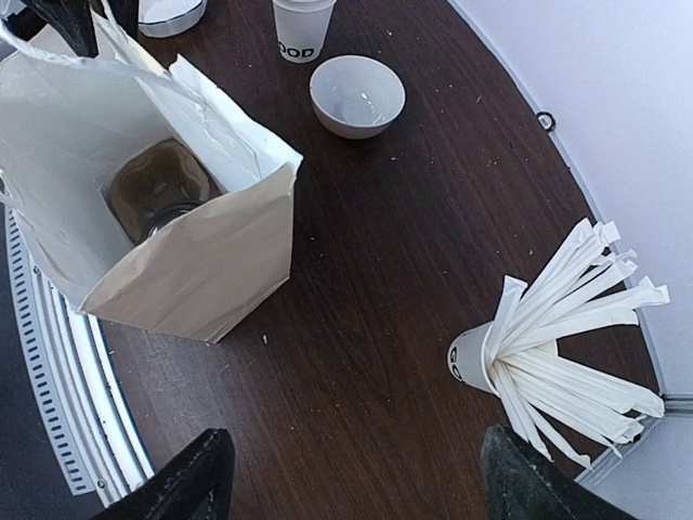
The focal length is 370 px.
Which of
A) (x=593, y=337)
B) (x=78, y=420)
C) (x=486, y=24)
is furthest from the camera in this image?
(x=486, y=24)

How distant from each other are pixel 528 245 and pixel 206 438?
18.80 inches

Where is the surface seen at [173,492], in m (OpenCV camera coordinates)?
(-0.038, 0.050, 0.062)

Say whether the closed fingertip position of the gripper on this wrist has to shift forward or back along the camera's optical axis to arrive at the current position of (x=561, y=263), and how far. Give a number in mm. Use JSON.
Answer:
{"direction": "forward", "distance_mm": 165}

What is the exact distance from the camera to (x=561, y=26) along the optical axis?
436 mm

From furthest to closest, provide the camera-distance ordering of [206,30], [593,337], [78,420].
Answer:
1. [206,30]
2. [593,337]
3. [78,420]

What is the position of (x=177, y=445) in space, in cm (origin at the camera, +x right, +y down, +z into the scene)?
(-19.2, 20.6, 33.5)

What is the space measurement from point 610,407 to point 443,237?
28.2cm

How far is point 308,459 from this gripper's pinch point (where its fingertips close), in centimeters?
31.4

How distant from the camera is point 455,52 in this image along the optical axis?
0.544m

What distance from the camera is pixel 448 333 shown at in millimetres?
416

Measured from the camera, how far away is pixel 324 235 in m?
0.424

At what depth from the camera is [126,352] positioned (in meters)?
0.352

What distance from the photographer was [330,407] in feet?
1.229

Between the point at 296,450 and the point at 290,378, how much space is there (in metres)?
0.080

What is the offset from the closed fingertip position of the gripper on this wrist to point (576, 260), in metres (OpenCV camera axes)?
(0.167, -0.052, 0.149)

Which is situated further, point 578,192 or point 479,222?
point 578,192

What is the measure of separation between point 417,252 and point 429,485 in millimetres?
280

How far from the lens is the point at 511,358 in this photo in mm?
313

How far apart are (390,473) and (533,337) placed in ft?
0.719

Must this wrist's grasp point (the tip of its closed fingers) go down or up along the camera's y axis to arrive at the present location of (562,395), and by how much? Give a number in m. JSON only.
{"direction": "down", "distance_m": 0.059}

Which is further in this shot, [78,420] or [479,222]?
[479,222]

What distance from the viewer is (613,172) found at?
46.9 centimetres

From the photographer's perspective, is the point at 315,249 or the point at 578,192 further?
the point at 578,192

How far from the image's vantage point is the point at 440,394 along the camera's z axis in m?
0.396

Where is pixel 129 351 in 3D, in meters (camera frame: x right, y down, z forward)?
(-0.251, 0.106, 0.353)

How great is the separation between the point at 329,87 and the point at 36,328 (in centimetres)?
48.7
